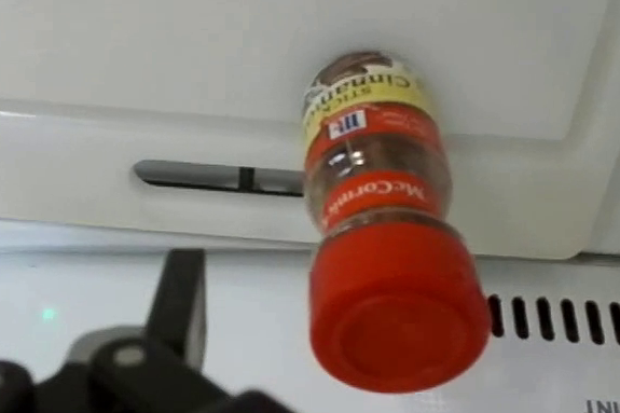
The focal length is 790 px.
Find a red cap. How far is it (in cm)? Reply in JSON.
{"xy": [401, 311], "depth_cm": 17.8}
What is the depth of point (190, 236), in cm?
33.2
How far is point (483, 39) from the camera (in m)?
0.264
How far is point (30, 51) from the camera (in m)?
0.274
